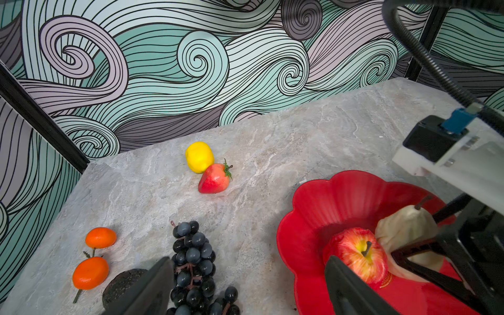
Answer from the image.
1. After a horizontal flip of the image, would the red apple sit on the left side of the lemon?
yes
2. Would a rightward sideways sweep of the gripper, in the camera's view, be the direction that could clip the red apple?
yes
3. Should the photographer's focus distance for the lemon be set nearer or farther compared with that for the red apple?
farther
4. To push the lemon toward the gripper, which side of it should your hand go on, left or right, as seen from the camera?
left
5. Switching sharp focus from the red apple to the lemon, should the focus distance move farther or nearer?
farther
